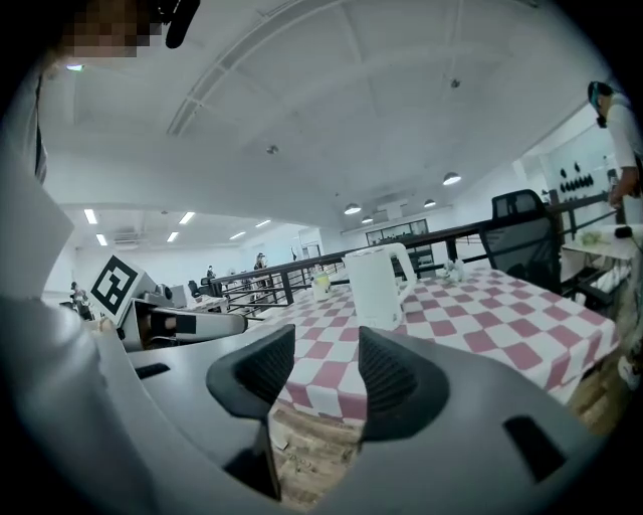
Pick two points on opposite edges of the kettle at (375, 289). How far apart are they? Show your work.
Real span: about 19.5 cm
Edges: (352, 295), (416, 280)
Apparent span = sqrt((416 - 352)^2 + (295 - 280)^2) = 66 px
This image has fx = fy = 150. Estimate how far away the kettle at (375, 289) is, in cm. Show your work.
Distance = focal length * real span / apparent span = 150 * 19.5 / 66 = 44.3 cm
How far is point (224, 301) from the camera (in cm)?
165.6
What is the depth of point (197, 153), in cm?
200.2
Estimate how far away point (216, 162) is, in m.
2.374
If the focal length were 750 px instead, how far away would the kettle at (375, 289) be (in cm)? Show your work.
Distance = focal length * real span / apparent span = 750 * 19.5 / 66 = 221.6 cm
